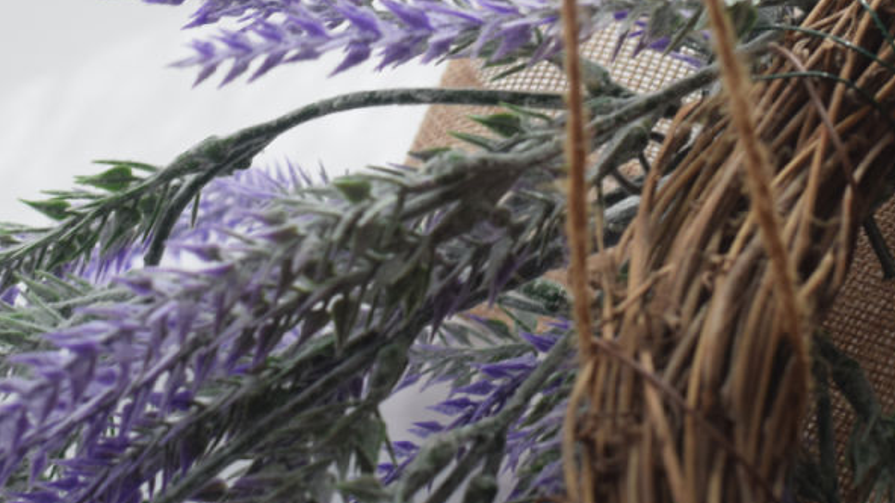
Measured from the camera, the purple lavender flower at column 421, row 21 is 354 millimeters away.
